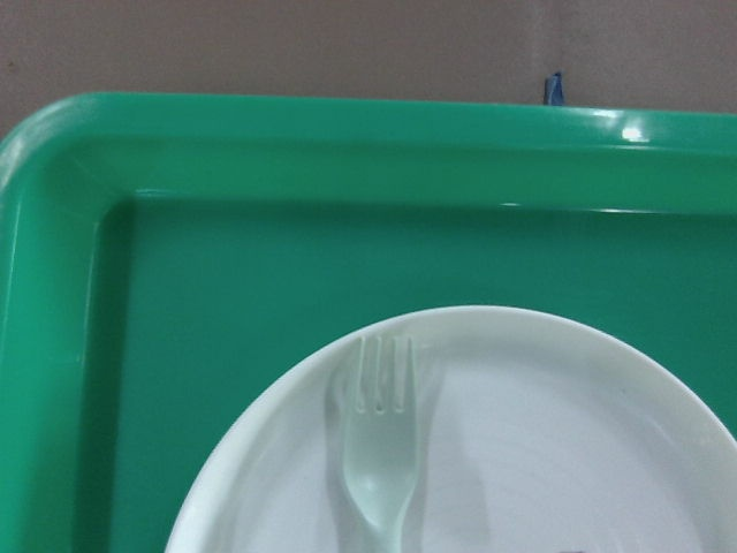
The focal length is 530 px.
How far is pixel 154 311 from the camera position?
177mm

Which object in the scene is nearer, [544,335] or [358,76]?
[544,335]

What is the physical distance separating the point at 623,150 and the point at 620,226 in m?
0.035

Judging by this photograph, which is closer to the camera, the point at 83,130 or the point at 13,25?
the point at 83,130

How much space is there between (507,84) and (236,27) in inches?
4.04

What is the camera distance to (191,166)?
6.58 inches

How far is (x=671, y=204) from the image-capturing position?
0.610 ft

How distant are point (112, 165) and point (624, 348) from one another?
0.168 m

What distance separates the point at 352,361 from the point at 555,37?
0.144 meters

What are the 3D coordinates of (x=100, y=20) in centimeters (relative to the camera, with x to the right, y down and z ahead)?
(-9.9, -9.6, 19.7)

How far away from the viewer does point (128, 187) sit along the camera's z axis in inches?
6.89

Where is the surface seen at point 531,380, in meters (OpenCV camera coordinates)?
(0.052, 0.032, 0.170)

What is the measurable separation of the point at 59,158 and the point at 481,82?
5.66 inches

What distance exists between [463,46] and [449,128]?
0.060 metres

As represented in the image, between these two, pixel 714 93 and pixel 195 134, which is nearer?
pixel 195 134

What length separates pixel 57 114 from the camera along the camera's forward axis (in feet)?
0.502

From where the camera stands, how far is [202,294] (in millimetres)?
179

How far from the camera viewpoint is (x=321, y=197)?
18.2 centimetres

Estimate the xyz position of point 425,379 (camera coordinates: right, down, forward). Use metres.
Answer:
(0.018, 0.032, 0.168)

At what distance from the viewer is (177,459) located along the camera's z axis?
0.560ft

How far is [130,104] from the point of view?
0.508ft
